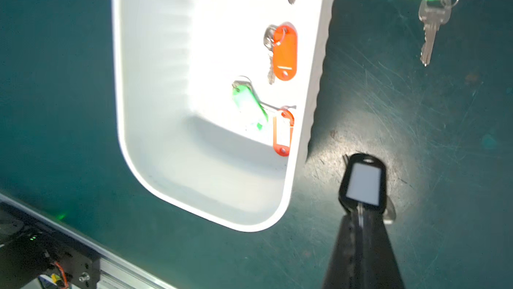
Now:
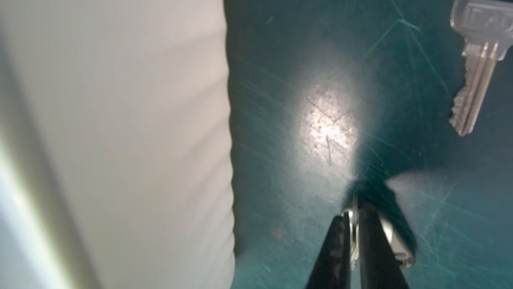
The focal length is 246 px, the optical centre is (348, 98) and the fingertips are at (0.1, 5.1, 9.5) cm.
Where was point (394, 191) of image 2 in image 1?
[396, 99]
